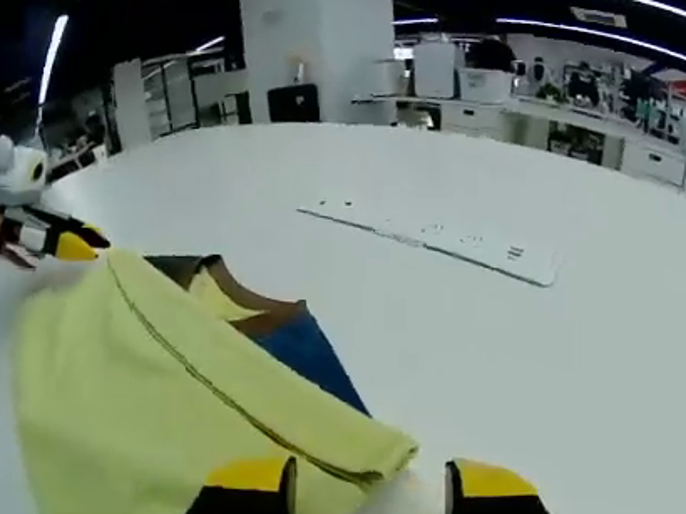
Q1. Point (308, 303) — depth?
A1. The depth is 25.1 centimetres.

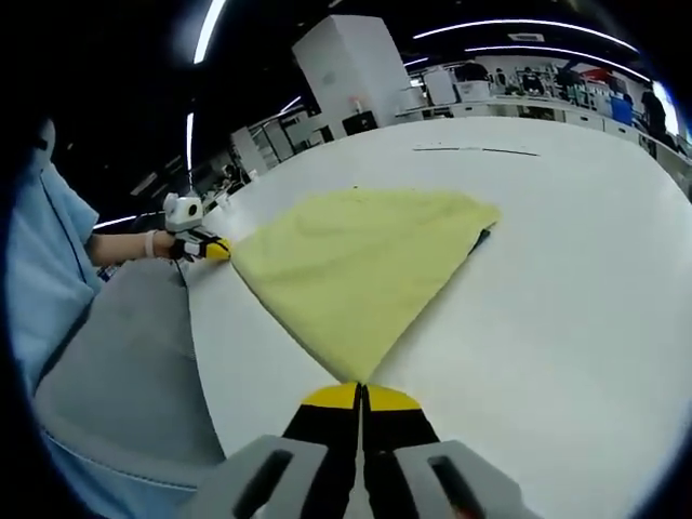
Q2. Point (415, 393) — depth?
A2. The depth is 10.9 centimetres.

